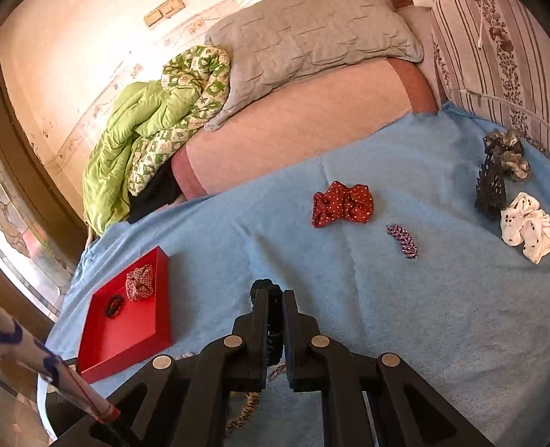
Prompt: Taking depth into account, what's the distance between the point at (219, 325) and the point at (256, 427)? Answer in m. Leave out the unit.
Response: 0.139

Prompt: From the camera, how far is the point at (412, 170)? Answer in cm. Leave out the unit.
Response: 32.5

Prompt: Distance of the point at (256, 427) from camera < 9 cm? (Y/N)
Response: N

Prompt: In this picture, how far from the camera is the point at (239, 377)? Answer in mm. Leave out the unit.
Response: 61

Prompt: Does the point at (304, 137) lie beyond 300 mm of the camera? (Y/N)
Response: Y

